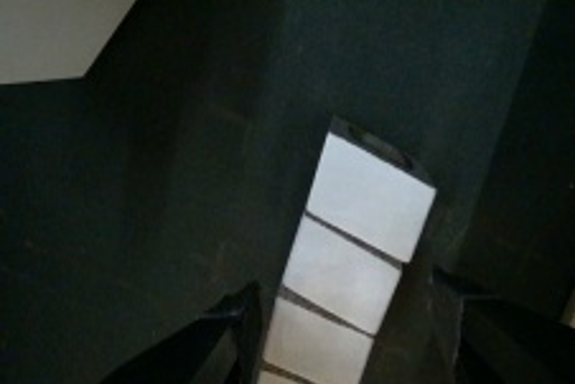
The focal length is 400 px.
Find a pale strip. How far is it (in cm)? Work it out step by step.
Pixel: (344, 296)
Opposite edges: (291, 250), (387, 302)
Span in pixels = √((387 − 291)² + (302 − 250)²) = 109 px
Physical span ≈ 3.7 cm
Depth = focal length × physical span / span in pixels = 400 × 3.7 / 109 = 13.6 cm
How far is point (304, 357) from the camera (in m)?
0.15
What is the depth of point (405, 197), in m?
0.13
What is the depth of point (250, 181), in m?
0.17
